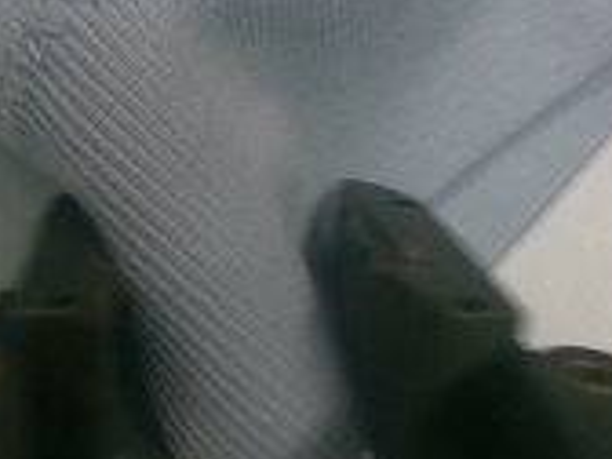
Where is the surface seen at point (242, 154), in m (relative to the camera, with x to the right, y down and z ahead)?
(-0.007, -0.008, 0.089)

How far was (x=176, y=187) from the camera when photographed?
0.084 metres

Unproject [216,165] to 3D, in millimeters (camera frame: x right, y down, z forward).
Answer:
(-10, -7, 86)

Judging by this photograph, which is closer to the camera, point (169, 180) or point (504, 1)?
point (169, 180)

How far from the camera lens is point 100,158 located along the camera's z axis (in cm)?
8.2

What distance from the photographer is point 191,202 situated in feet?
0.278

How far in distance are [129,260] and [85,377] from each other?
0.055 ft

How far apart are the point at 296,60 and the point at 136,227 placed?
0.103 feet

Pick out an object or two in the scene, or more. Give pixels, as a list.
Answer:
- garment (260, 5)

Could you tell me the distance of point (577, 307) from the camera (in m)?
0.125

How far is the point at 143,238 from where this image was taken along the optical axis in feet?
0.274

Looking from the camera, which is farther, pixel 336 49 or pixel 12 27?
pixel 336 49

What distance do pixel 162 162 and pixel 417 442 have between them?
0.038m

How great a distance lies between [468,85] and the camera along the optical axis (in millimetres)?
119

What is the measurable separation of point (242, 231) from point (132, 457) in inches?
1.21

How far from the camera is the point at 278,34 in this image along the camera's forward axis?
9.6cm

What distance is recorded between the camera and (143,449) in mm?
92

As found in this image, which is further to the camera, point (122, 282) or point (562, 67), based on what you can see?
point (562, 67)
